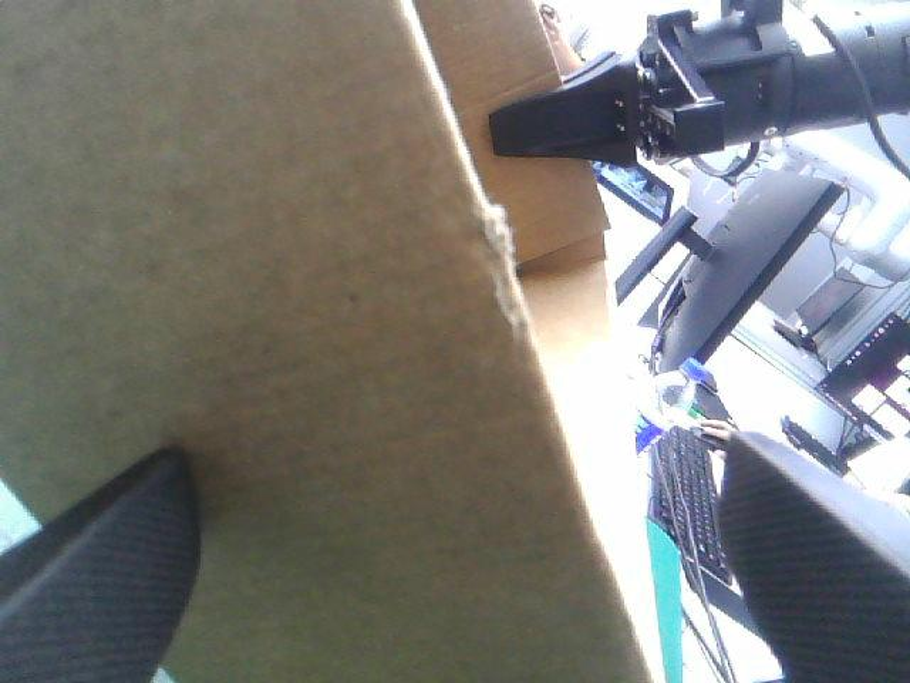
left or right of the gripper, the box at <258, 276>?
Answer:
left
